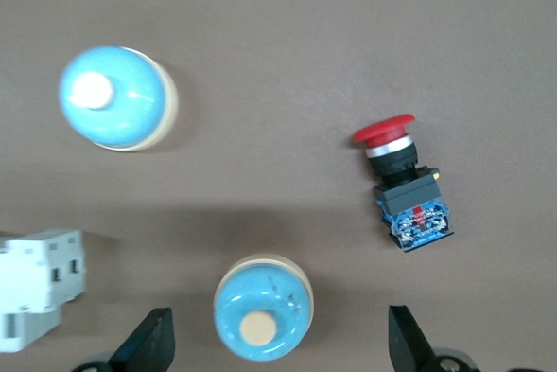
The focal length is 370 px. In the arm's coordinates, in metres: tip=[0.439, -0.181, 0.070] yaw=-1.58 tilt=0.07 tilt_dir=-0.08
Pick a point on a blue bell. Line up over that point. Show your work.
Blue bell: pixel (262, 308)
Going straight down, the gripper lands at: (285, 275)
Error right in the picture ≈ -0.013 m
Error up in the picture ≈ -0.015 m
Picture right, in the arm's axes = (cos(yaw), sin(yaw)) = (cos(-1.58), sin(-1.58)) = (-0.009, -1.000)
Picture up, in the arm's axes = (-sin(yaw), cos(yaw)) = (1.000, -0.009)
Move = error right × picture right + error up × picture up = -0.013 × (-0.009, -1.000) + (-0.015) × (1.000, -0.009) = (-0.015, 0.013) m
Goal = tip + move = (0.439, -0.181) + (-0.015, 0.013) = (0.424, -0.168) m
Distance to move = √((-0.015)² + 0.013²) = 0.01985 m
Already lined up (within 0.02 m)? 0.01985 < 0.02, so yes
